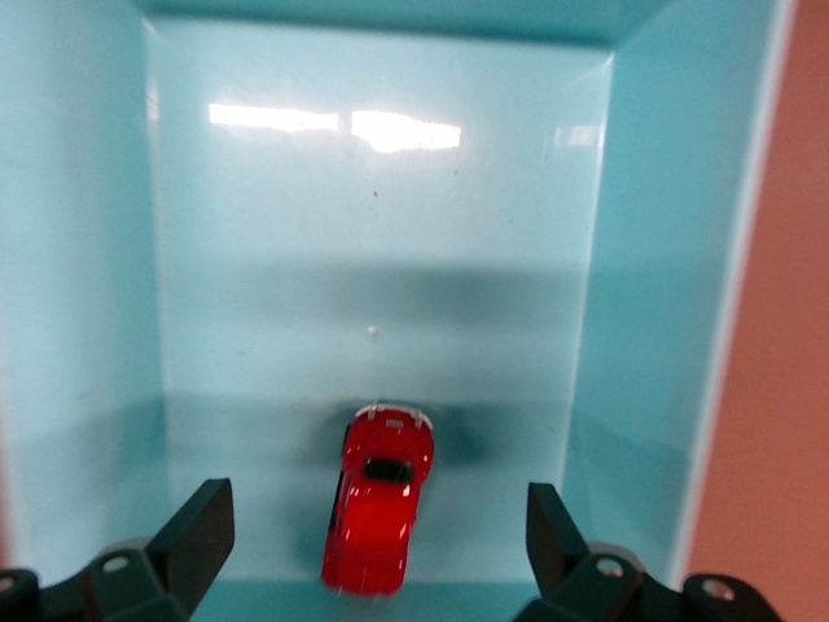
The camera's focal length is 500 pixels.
How far do the fingertips need to slide left or right to match up with the box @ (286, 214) in metres? Round it.

0.05 meters left

Report fingertip-to-toy @ (386, 446) range. Use metres. Round it.

0.07 meters

From the hand camera, give the box's vertical offset from the gripper centerline. Use metres. Round it.

0.10 meters up

I'd like the distance from the camera to the box. Use metres. Round it.

0.25 meters

